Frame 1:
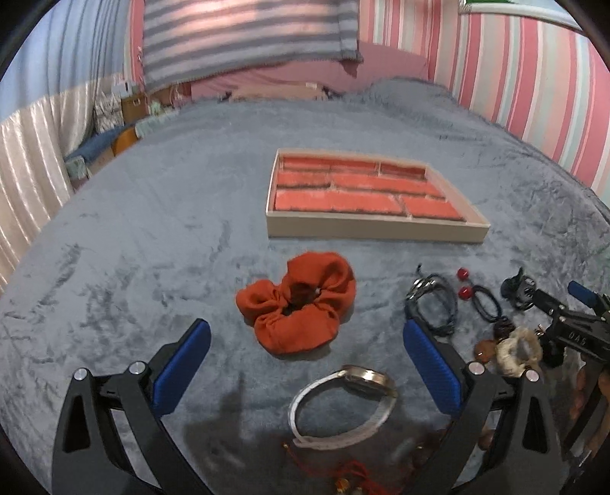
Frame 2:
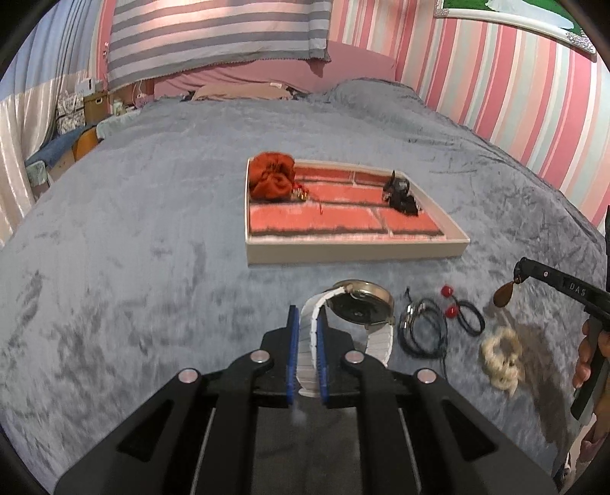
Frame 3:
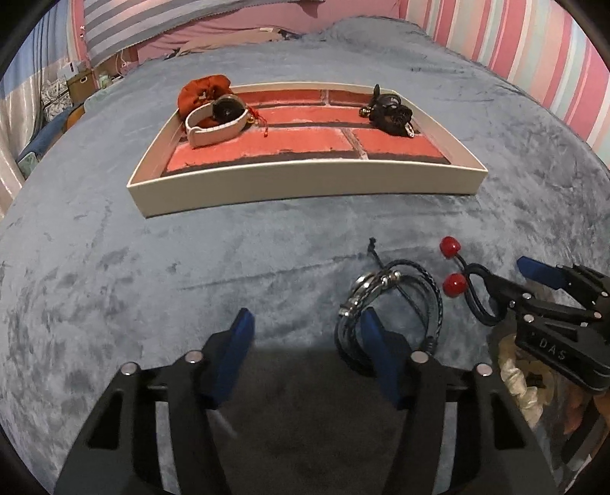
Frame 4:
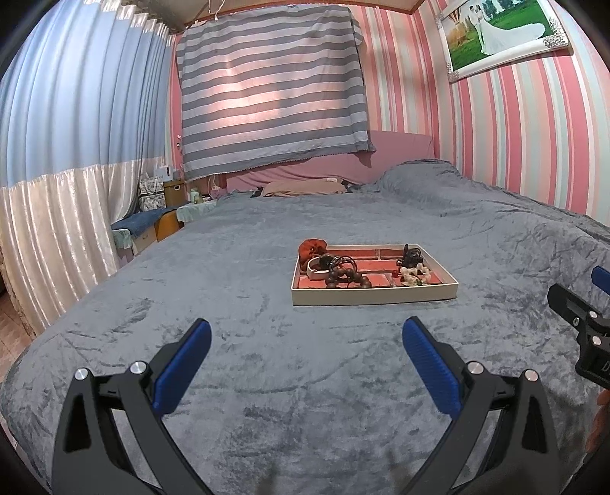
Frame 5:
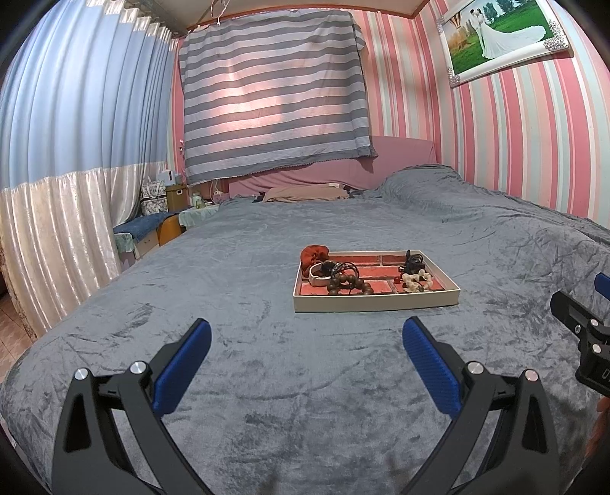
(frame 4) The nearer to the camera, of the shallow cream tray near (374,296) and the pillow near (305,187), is the shallow cream tray.
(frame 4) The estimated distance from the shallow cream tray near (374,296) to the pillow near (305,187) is 156 cm.
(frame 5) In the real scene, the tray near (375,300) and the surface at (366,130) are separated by 177 cm, point to point.
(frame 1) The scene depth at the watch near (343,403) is 15 cm.
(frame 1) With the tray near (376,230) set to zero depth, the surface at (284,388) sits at -12 cm.
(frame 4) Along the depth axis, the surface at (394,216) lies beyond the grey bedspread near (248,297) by 56 cm.
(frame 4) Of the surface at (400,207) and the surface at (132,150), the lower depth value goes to the surface at (400,207).
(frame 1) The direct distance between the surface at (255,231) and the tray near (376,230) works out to 15 cm.
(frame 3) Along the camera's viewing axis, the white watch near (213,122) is 24 cm out.
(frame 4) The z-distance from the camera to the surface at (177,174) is 204 cm.
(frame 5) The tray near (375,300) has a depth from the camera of 40 cm.
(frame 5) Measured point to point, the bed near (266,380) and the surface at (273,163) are 193 cm apart.
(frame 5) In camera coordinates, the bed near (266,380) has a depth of 27 cm.
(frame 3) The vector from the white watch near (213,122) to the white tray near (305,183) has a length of 17 cm.
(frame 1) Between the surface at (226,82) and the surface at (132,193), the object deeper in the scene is the surface at (226,82).
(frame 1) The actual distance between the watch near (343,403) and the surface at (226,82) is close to 198 cm.
